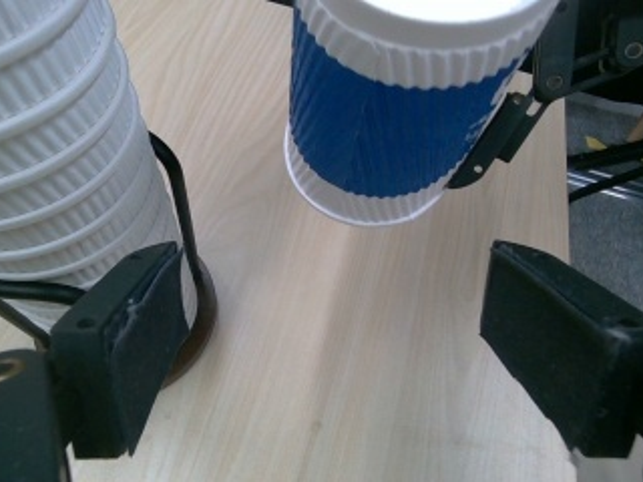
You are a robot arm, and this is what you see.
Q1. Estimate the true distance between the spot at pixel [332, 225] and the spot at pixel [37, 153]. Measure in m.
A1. Around 0.238 m.

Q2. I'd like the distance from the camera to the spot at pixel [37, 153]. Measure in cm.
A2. The spot at pixel [37, 153] sits about 10.2 cm away.

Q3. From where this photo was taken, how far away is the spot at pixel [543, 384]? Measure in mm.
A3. I'd say 82 mm.

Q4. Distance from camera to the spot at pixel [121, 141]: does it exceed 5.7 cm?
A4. Yes.

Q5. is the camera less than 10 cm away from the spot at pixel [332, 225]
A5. No.

